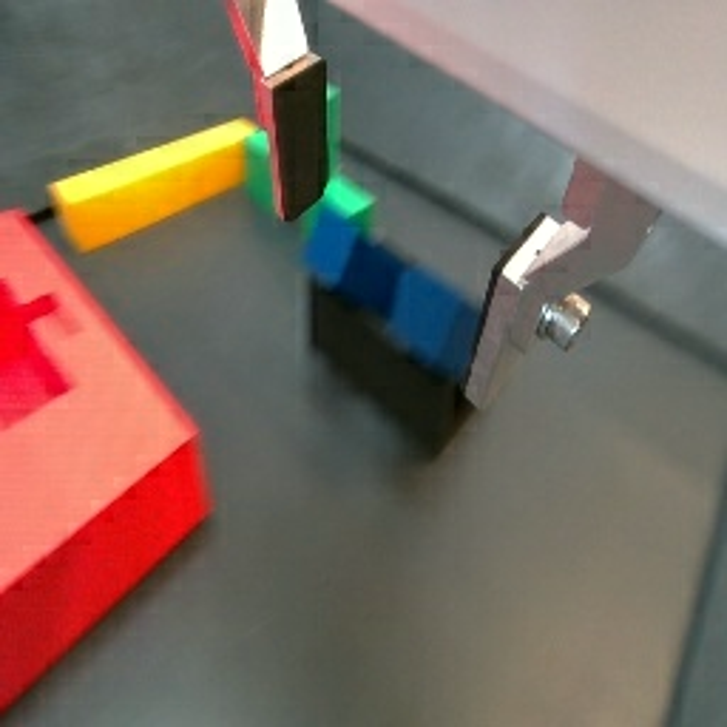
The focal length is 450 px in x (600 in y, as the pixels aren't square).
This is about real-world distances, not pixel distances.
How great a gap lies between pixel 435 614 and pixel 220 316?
0.761ft

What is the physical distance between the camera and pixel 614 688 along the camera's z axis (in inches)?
8.30

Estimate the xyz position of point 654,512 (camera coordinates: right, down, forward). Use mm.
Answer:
(185, 68, 272)

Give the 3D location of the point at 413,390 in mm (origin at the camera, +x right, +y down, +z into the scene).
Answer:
(36, 11, 276)

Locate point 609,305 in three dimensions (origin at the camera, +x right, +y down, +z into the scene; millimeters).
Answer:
(231, -42, 401)

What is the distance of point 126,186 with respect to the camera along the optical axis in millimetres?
396

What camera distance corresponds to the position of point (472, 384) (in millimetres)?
130

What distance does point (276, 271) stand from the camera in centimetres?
39.5

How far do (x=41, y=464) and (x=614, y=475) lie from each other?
323 millimetres

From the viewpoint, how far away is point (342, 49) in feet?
1.896

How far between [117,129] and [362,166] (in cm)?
26.7

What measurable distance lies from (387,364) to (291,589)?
116 mm

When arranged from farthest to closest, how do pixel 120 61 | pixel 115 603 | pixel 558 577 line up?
pixel 120 61
pixel 558 577
pixel 115 603

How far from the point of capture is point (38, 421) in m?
0.211

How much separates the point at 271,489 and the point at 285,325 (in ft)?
0.394

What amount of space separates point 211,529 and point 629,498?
0.832ft

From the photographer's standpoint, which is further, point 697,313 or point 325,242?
point 697,313

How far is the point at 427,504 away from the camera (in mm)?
264

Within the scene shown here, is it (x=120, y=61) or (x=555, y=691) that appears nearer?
(x=555, y=691)

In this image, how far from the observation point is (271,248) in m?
0.416

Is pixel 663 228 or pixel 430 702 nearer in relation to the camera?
pixel 430 702

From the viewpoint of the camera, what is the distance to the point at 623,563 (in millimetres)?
250

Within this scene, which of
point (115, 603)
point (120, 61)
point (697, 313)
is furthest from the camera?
point (120, 61)
